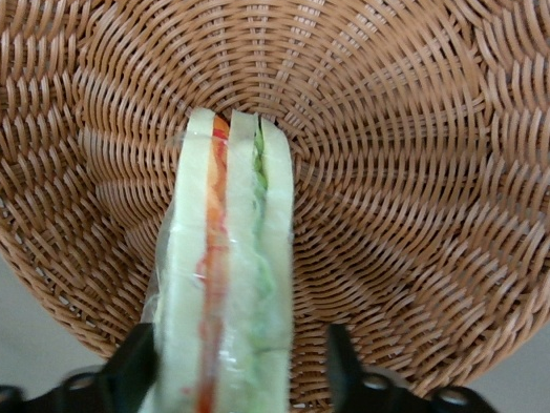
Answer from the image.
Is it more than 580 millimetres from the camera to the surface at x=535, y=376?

no

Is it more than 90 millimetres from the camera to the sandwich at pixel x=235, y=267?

yes

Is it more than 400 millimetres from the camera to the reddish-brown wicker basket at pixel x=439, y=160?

no

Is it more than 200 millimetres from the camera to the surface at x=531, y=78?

no

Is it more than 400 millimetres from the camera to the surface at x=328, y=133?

no

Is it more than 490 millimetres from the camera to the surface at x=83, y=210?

no

